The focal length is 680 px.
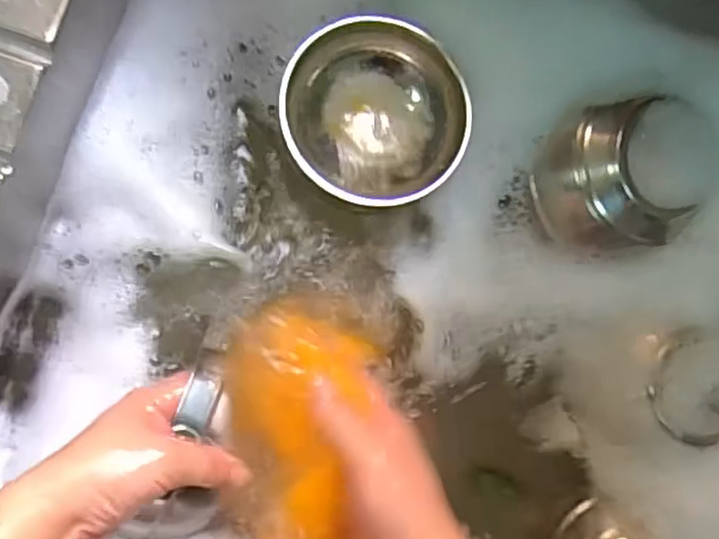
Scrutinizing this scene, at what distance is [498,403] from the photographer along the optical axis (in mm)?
471

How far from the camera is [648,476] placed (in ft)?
1.484

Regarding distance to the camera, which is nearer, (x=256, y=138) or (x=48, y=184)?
(x=48, y=184)

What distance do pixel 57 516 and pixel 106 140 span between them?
215 mm

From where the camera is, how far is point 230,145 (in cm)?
44.2

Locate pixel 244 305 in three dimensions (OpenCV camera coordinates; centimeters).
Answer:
(-7.1, 2.2, 41.9)

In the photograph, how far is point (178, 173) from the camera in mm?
428

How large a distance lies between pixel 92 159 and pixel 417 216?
21.0 centimetres

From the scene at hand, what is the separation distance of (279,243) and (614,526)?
11.78 inches

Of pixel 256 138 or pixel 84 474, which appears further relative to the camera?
pixel 256 138

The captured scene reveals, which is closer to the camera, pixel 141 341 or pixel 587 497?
pixel 141 341

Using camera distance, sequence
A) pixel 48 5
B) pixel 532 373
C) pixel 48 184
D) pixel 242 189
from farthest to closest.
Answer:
pixel 532 373, pixel 242 189, pixel 48 184, pixel 48 5

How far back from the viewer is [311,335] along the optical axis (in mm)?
397

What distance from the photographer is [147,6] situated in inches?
16.68

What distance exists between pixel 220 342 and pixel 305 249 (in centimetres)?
8.0

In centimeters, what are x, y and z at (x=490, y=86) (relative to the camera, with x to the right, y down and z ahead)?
(8.8, -12.2, 45.2)

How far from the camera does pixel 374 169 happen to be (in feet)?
1.500

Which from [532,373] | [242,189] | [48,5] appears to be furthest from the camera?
[532,373]

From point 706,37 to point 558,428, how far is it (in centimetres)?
27.7

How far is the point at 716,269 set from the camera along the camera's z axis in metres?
0.454

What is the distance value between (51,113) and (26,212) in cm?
5.9

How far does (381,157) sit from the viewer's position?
18.09 inches

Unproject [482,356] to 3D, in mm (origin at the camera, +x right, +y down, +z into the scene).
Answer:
(86, 61, 471)
